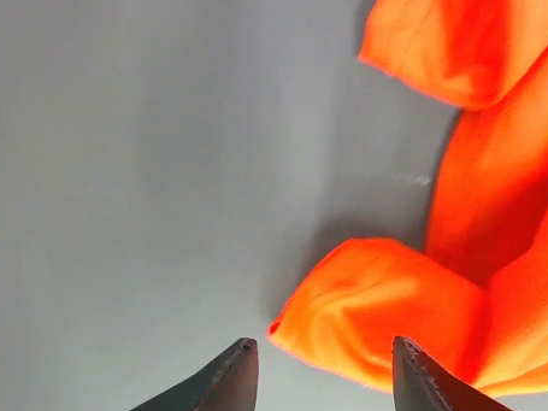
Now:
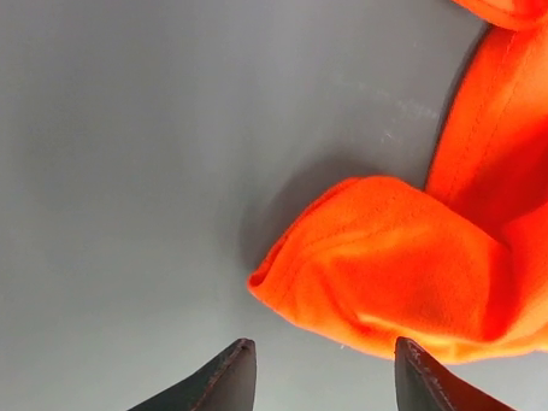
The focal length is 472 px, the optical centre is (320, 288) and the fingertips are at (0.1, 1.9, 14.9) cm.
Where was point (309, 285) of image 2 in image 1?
[322, 332]
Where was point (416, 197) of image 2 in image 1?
[405, 257]
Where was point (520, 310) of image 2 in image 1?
[495, 354]
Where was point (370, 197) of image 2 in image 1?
[367, 254]
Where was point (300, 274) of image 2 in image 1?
[312, 322]
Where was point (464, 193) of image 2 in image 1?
[455, 249]
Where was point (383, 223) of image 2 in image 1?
[378, 279]
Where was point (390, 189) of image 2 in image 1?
[385, 247]
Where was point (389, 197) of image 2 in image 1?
[384, 253]
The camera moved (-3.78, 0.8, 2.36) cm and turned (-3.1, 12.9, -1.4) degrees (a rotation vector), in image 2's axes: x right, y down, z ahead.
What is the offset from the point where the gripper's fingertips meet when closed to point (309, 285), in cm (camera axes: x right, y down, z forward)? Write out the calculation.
In image 1: (322, 332)
Lens distortion: small
With the camera's turn undone = (322, 332) rotated by (3.1, -12.9, 1.4) degrees = (213, 306)
Disparity in x = 213 - 309 = -96 px
Pixels from centre = 213 - 320 = -107 px
Depth = (focal length · move right - pixels from centre · move ahead) / disparity = (472 · (-3.78) - (-107) · 2.36) / (-96) = (-1784.16 - (-252.52)) / (-96) = -1531.64 / (-96) = 16.0 cm
Right of the camera = (x - centre x) · depth / focal length = (309 - 320) · 16.0 / 472 = -0.4 cm
Down from the camera = (y - centre y) · depth / focal length = (285 - 288) · 16.0 / 472 = -0.1 cm
Offset = (right, down, depth) - fingertips = (-0.4, -0.1, 16.0) - (0.1, 1.9, 14.9) = (-0.5, -2.0, 1.1) cm
Between the fingers? no
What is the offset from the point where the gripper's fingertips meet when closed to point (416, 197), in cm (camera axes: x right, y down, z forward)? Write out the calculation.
In image 1: (405, 257)
Lens distortion: small
With the camera's turn undone = (405, 257) rotated by (3.1, -12.9, 1.4) degrees = (299, 233)
Disparity in x = 299 - 416 = -117 px
Pixels from centre = 299 - 320 = -21 px
Depth = (focal length · move right - pixels from centre · move ahead) / disparity = (472 · (-3.78) - (-21) · 2.36) / (-117) = (-1784.16 - (-49.56)) / (-117) = -1734.6 / (-117) = 14.8 cm
Right of the camera = (x - centre x) · depth / focal length = (416 - 320) · 14.8 / 472 = 3.0 cm
Down from the camera = (y - centre y) · depth / focal length = (197 - 288) · 14.8 / 472 = -2.9 cm
Offset = (right, down, depth) - fingertips = (3.0, -2.9, 14.8) - (0.1, 1.9, 14.9) = (2.9, -4.8, -0.1) cm
Between the fingers? no
